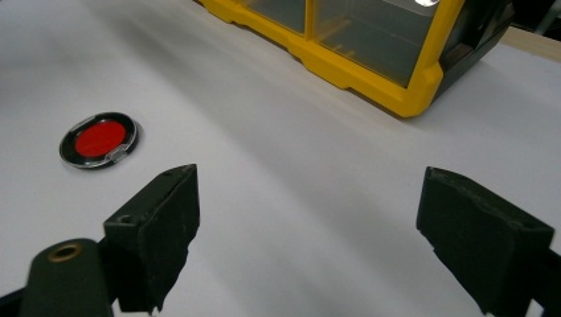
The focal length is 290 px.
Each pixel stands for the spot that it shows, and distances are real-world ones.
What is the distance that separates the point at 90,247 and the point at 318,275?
0.141m

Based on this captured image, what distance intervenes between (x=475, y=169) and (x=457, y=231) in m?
0.169

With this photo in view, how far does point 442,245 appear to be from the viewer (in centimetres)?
8.6

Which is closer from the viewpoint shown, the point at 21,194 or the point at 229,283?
the point at 229,283

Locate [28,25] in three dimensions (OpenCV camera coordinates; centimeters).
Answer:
(-35.0, -18.5, 39.9)

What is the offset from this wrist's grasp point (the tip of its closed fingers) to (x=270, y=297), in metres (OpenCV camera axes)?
(-0.015, 0.077, 0.058)

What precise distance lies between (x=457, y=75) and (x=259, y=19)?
8.40 inches

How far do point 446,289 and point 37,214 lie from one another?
28.6cm

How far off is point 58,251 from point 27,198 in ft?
0.720

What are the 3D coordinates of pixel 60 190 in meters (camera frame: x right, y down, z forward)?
(-0.175, 0.026, 0.227)

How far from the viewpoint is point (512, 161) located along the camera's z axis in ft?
0.719

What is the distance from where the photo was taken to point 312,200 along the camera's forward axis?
20.9 centimetres

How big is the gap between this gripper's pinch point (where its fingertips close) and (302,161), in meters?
0.118

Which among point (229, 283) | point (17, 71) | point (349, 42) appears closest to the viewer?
point (229, 283)

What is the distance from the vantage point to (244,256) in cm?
18.7

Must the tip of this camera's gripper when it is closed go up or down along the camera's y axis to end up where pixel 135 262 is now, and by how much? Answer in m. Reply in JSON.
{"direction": "down", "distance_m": 0.017}

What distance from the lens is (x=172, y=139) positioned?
253 millimetres

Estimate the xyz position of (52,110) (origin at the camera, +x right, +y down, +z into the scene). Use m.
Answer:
(-0.230, -0.049, 0.288)

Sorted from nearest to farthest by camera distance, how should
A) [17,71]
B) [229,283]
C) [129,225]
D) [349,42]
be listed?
[129,225]
[229,283]
[349,42]
[17,71]

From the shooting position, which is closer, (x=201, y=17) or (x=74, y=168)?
(x=74, y=168)

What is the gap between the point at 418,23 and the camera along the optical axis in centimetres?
20.2

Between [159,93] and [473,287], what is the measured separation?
29.8 centimetres

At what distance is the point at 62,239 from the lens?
0.201 meters

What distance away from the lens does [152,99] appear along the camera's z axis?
288 millimetres

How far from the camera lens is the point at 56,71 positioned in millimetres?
328

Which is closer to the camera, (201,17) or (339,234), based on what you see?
(339,234)

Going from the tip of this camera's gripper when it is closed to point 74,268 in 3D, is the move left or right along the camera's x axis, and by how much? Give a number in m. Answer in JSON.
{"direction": "left", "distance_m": 0.050}
